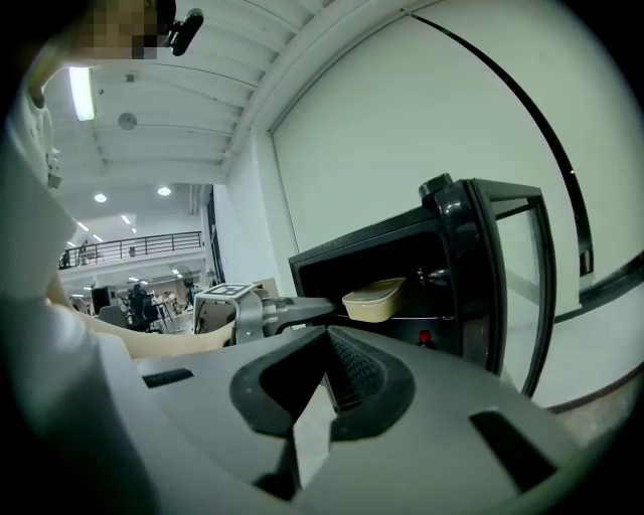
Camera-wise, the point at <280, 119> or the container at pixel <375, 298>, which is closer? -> The container at pixel <375, 298>
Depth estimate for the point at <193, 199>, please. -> About 4.17 meters
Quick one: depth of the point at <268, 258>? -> About 1.26 meters
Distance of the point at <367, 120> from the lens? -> About 0.74 meters
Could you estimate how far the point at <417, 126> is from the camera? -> About 0.57 meters
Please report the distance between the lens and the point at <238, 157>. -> About 1.62 meters
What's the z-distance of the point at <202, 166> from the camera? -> About 1.78 meters
